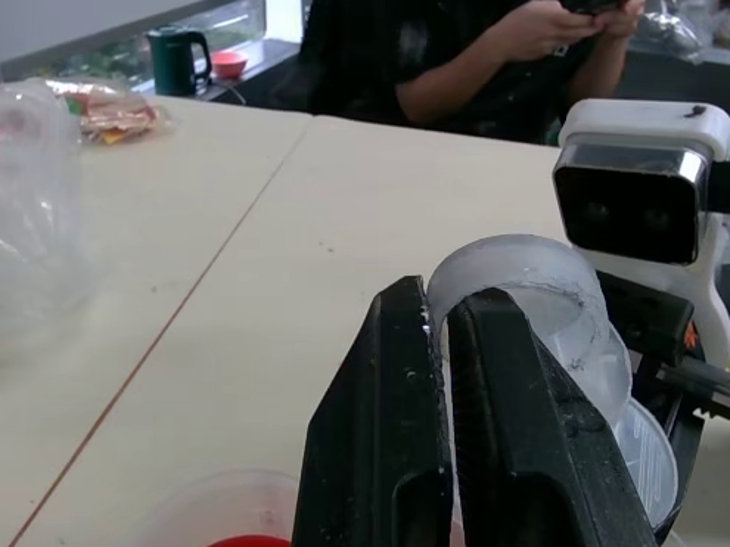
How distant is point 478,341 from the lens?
0.077 meters

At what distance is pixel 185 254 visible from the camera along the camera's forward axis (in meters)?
0.451

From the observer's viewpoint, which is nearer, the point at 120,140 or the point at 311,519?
the point at 311,519

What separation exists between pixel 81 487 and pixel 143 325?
0.118 m

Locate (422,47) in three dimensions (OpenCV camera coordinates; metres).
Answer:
(0.097, -0.383, 0.974)

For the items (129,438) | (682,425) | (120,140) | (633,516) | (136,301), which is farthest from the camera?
(120,140)

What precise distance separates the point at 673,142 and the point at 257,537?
19.2 centimetres

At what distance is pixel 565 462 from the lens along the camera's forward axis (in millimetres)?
61

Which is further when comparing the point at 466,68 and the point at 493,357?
the point at 466,68

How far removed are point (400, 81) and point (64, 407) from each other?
0.824 meters

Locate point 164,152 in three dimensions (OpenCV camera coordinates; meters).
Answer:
(-0.204, -0.124, 0.595)

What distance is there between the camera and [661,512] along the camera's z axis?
0.378ft

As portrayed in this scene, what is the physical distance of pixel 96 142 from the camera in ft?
1.943

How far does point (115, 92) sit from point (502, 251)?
25.20 inches

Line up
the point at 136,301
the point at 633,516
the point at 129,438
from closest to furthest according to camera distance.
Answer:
1. the point at 633,516
2. the point at 129,438
3. the point at 136,301

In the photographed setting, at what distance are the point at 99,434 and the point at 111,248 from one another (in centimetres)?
17.3

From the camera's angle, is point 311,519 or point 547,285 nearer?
point 311,519

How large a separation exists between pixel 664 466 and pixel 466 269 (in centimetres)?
6.2

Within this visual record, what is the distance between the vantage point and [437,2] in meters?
0.939

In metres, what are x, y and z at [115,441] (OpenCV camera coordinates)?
(-0.132, 0.089, 0.316)

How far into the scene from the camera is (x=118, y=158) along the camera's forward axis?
22.59 inches

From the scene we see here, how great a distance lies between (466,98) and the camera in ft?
3.162

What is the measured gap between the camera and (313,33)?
3.719 ft
